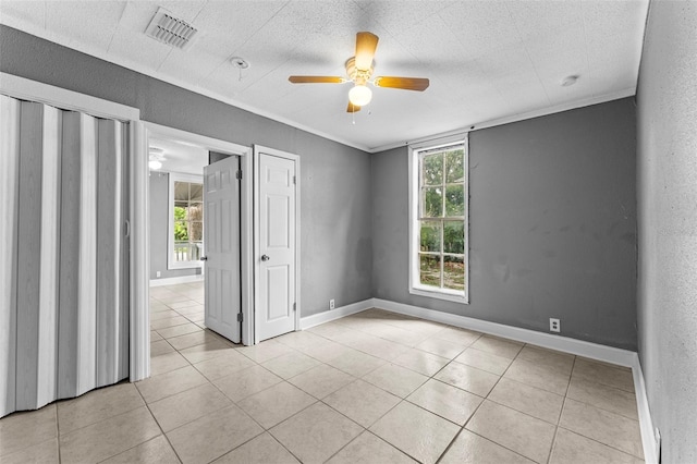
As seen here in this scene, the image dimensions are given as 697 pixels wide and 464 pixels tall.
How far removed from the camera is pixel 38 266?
2086mm

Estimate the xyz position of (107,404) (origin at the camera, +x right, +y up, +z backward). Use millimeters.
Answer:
(-1739, -1245, -2170)

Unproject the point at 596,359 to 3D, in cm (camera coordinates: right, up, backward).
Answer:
(241, -125, -293)

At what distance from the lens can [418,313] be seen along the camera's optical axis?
4395mm

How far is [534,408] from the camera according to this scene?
6.97 feet

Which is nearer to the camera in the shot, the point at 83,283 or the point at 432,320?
the point at 83,283

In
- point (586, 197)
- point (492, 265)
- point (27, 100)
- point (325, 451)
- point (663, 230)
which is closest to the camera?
point (663, 230)

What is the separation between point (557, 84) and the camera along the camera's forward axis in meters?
2.76

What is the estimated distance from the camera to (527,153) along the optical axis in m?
3.43

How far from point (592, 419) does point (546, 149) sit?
2569 mm

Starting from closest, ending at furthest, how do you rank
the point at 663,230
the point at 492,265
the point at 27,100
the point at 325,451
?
1. the point at 663,230
2. the point at 325,451
3. the point at 27,100
4. the point at 492,265

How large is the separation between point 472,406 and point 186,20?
10.8 ft

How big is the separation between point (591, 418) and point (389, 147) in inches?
153

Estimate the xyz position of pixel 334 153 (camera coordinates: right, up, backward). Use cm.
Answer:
(-20, 116, -441)

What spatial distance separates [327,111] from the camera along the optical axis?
3424mm

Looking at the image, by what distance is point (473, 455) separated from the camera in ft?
5.53

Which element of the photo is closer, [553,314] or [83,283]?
[83,283]

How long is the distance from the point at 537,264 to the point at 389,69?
8.55 feet

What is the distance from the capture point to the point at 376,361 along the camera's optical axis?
2936mm

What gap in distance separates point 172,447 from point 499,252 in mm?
3565

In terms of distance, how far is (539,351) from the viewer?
315 cm

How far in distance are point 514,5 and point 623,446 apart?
106 inches
